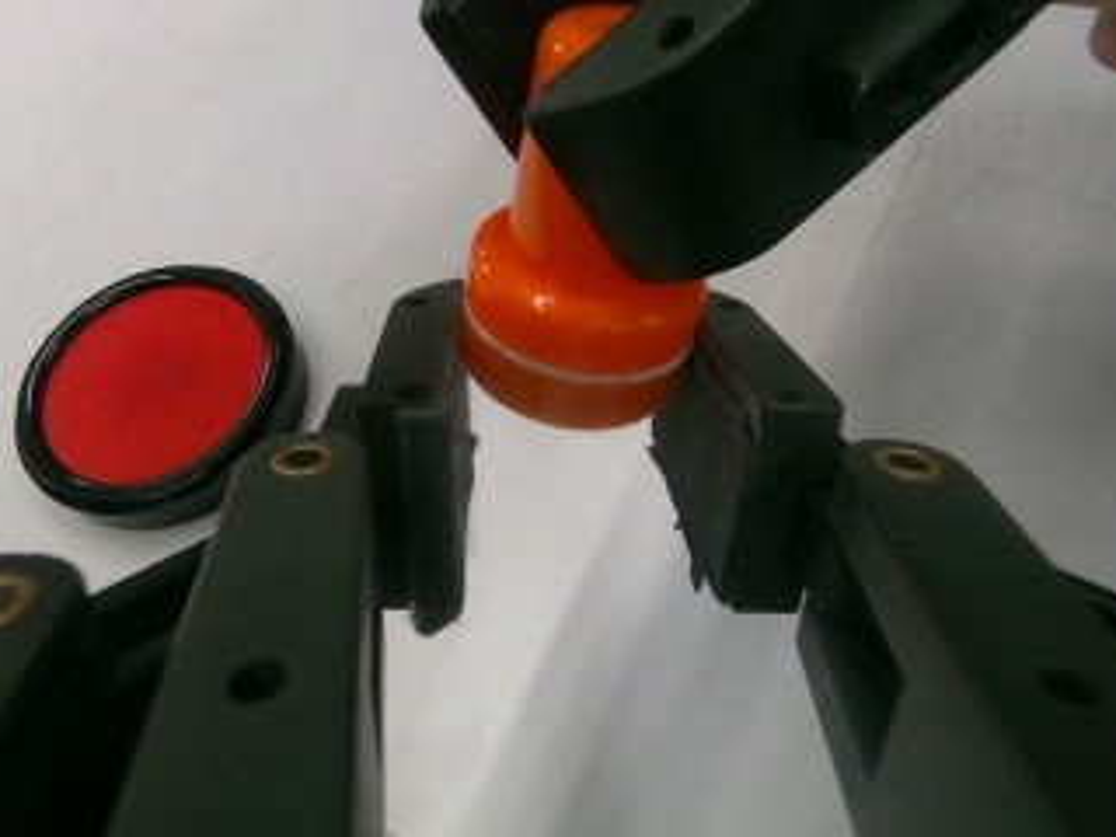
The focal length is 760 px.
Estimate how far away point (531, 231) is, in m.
0.074
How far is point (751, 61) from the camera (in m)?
0.054
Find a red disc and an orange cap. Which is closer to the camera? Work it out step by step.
Red disc: pixel (162, 367), depth ≈ 18.3 cm
Orange cap: pixel (577, 336), depth ≈ 7.5 cm
Depths: 7.5 < 18.3
Answer: orange cap
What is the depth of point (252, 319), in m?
0.187
